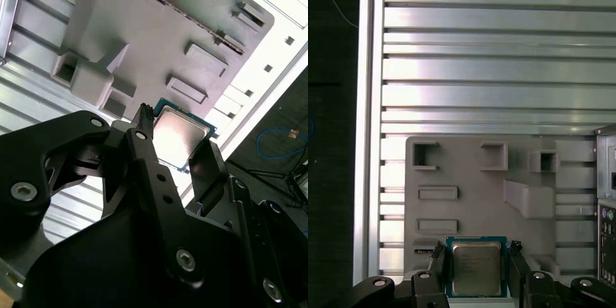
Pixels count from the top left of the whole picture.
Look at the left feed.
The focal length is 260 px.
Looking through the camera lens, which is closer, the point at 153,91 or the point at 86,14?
the point at 86,14

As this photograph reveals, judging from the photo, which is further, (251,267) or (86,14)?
(86,14)

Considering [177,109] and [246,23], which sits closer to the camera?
[177,109]

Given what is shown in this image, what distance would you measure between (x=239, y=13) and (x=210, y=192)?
0.800ft

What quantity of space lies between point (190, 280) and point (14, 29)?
376mm

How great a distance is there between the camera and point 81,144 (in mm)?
100

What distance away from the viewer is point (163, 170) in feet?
0.311

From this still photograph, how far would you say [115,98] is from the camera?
35.9 cm

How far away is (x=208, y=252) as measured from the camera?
7.8cm

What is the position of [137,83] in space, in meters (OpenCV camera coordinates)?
(-0.023, -0.097, 0.347)

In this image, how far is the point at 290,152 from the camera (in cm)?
139.5

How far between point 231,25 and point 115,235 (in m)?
0.312

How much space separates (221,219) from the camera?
107 mm

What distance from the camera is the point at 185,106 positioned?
364mm

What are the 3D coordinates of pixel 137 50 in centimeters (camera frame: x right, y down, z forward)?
(-2.1, -13.2, 32.5)

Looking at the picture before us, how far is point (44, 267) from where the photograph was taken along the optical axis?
0.183 ft
